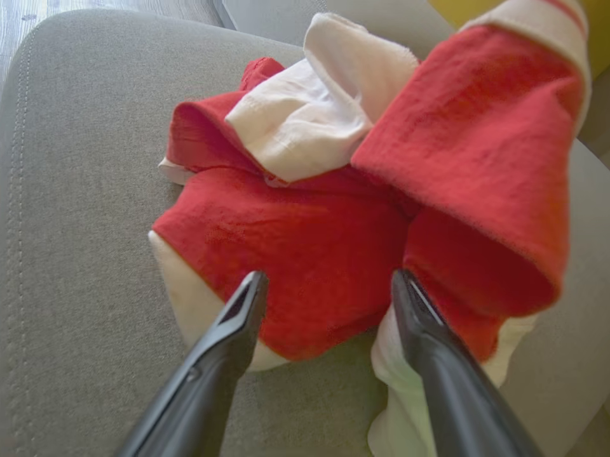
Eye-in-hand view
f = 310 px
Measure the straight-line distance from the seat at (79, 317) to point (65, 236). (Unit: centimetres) Just about 4.9 centimetres.
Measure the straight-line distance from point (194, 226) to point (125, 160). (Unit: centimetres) Just about 10.3 centimetres.
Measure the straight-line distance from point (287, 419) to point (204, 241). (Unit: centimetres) Just about 8.9 centimetres.
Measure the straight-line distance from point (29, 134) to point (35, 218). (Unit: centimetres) Just about 6.6 centimetres.
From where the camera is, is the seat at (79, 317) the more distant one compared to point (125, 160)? no
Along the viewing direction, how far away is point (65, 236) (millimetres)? It's about 177 millimetres away.
